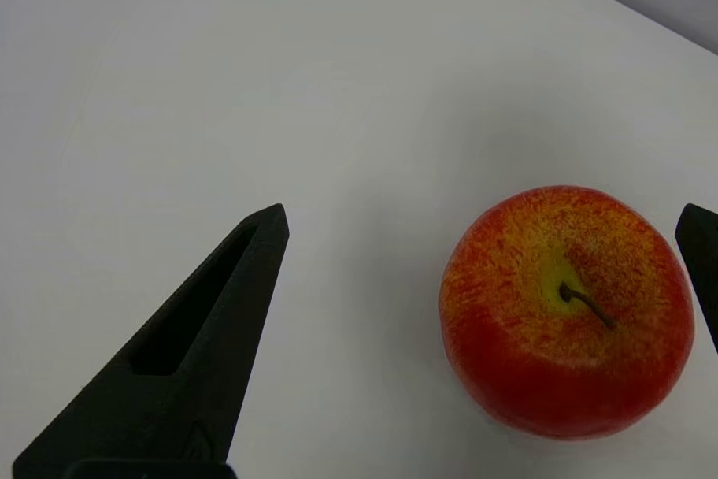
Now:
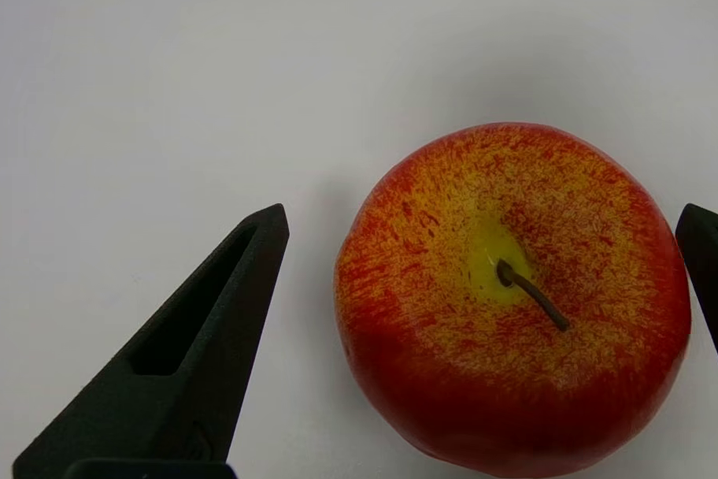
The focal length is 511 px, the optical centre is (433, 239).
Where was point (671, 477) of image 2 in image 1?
[670, 469]
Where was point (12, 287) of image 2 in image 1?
[120, 291]
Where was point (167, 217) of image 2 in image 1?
hidden
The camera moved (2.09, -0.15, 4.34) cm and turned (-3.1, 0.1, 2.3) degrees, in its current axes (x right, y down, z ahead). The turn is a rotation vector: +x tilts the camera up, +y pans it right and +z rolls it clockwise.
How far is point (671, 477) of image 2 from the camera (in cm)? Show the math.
Match in image 1: (670, 469)
Lens distortion: small
Corrected for the turn = (670, 469) rotated by (3.1, -0.1, -2.3) degrees = (672, 427)
Parallax in y = 427 - 477 = -50 px
Pixels from centre = 427 - 239 = 188 px
Depth = (focal length · move down - pixels from centre · move ahead) / parallax = (511 · (-0.15) - 188 · 4.34) / (-50) = (-76.65 - 815.92) / (-50) = -892.57 / (-50) = 17.9 cm
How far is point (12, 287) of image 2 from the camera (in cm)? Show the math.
Match in image 1: (120, 291)
Lens distortion: small
Corrected for the turn = (120, 291) rotated by (3.1, -0.1, -2.3) degrees = (122, 276)
Parallax in x = 122 - 12 = 110 px
Pixels from centre = 122 - 433 = -311 px
Depth = (focal length · move right - pixels from centre · move ahead) / parallax = (511 · 2.09 - (-311) · 4.34) / 110 = (1067.99 - (-1349.74)) / 110 = 2417.73 / 110 = 22.0 cm
